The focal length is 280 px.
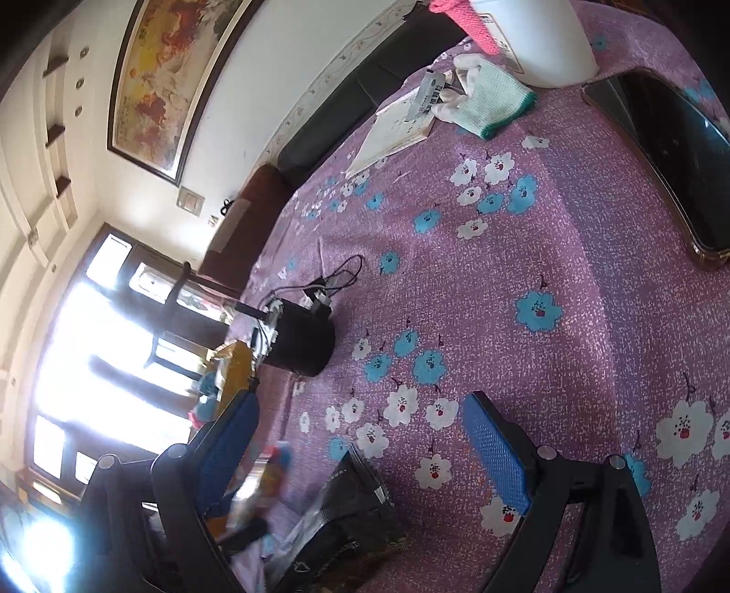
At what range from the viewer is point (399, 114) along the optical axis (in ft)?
1.15

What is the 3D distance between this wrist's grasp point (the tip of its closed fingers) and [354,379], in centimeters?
6.5

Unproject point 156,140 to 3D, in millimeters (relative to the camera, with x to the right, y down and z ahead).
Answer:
(-1680, -1441, 1499)

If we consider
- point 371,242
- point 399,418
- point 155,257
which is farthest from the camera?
point 155,257

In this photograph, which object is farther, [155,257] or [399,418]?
[155,257]

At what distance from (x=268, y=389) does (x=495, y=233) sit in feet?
0.92

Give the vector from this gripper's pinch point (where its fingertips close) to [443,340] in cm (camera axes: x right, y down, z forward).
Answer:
(4.4, -2.3, 1.8)

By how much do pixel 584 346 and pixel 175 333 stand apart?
3.811 feet

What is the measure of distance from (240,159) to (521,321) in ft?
7.39

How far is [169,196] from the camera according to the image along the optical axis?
2.10 metres

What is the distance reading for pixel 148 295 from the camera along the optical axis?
104.63 inches

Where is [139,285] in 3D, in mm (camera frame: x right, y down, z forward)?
(-2666, -358, 2606)

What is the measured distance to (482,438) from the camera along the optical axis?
0.09m

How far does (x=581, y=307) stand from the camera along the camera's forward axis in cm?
9.0

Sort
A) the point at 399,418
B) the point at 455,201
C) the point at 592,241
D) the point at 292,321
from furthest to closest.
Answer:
the point at 292,321
the point at 455,201
the point at 399,418
the point at 592,241

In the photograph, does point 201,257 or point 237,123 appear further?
point 201,257

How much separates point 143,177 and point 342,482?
3074 millimetres

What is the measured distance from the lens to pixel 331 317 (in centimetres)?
25.9

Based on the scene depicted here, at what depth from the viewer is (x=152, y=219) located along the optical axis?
7.833ft

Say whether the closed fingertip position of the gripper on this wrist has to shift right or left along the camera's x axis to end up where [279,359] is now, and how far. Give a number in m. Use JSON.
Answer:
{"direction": "left", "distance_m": 0.066}

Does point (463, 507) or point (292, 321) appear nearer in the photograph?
point (463, 507)

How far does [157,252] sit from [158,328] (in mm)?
2795

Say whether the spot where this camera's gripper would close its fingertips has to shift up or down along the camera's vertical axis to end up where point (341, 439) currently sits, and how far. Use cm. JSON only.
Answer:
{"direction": "down", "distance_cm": 4.8}

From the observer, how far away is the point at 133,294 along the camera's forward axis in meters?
2.52

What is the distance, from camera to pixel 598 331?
80 millimetres

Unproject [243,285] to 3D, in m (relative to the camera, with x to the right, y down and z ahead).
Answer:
(-0.642, -0.163, 1.447)

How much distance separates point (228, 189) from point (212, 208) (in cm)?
35.4
